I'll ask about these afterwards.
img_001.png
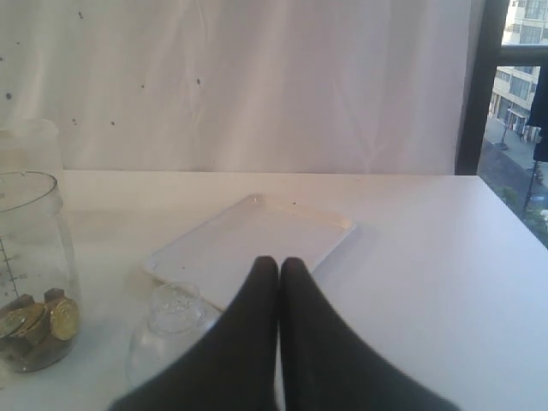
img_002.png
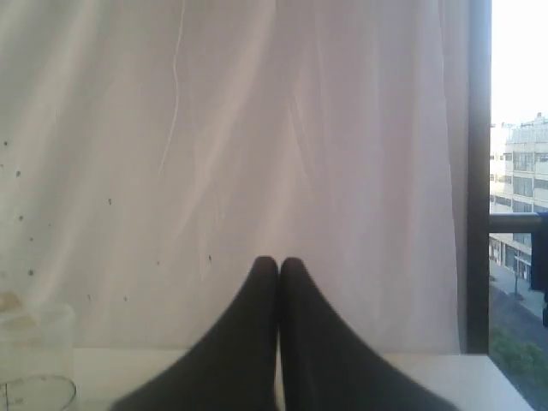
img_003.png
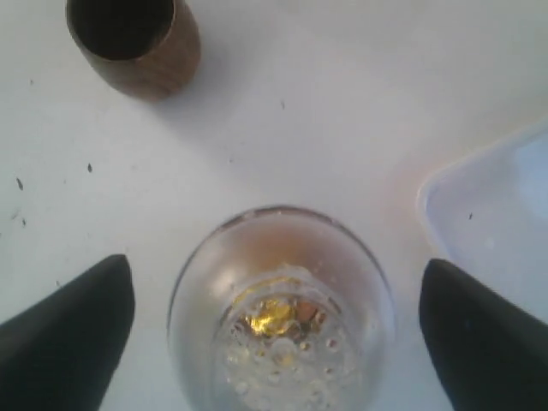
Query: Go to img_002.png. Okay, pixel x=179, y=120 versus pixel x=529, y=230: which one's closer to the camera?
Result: pixel x=179, y=120
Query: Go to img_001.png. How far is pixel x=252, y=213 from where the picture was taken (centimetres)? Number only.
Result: 61.4
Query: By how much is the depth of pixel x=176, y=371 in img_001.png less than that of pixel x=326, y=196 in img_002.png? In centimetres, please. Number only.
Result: 66.3
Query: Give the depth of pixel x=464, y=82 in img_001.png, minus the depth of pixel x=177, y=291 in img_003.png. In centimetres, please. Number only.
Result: 38.0
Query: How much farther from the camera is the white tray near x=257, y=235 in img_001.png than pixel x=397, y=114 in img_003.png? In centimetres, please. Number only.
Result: 24.3
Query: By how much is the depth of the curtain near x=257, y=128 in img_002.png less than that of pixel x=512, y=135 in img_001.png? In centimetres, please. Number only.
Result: 178.1
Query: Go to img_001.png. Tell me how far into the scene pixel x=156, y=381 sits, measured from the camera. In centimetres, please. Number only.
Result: 6.2
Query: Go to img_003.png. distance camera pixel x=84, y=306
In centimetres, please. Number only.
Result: 8.9
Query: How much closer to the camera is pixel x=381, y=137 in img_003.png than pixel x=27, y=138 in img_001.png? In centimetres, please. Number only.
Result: 24.3
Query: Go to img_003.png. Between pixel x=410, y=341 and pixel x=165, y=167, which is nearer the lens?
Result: pixel x=410, y=341
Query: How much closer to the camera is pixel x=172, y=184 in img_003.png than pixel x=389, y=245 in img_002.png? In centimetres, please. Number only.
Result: 41.8
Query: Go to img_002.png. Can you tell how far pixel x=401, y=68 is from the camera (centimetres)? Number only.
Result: 70.0
